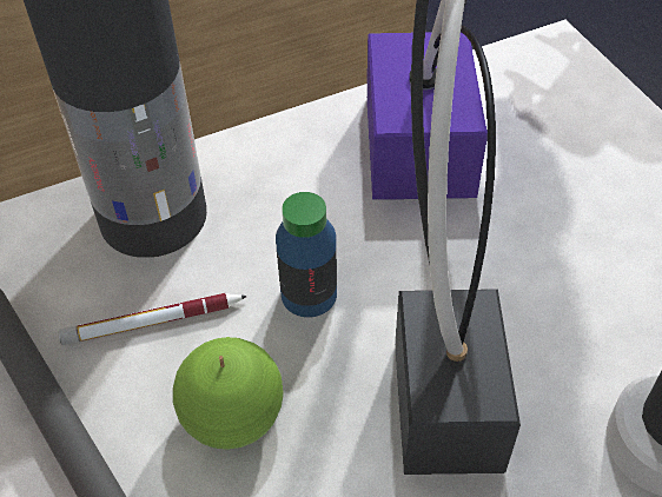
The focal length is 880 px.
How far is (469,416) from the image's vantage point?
0.527 m

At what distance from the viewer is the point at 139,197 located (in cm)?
63.9

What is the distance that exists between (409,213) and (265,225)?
0.118 metres

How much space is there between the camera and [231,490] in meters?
0.574

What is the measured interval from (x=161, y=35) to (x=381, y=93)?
8.03 inches

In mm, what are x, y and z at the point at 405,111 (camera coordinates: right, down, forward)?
(59, -107, 684)

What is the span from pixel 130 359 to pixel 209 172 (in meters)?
0.189

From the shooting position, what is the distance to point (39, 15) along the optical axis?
0.523m

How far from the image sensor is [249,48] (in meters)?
1.131

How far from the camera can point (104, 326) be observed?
0.641 metres

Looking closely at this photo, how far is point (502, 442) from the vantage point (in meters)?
0.542

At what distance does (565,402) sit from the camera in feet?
2.001

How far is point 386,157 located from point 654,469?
0.294 m

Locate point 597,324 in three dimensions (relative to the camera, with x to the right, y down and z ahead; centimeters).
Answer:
(19.6, 5.6, 64.9)

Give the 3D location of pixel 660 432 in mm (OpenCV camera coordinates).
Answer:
(202, 113, 545)

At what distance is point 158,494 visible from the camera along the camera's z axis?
57.3 centimetres
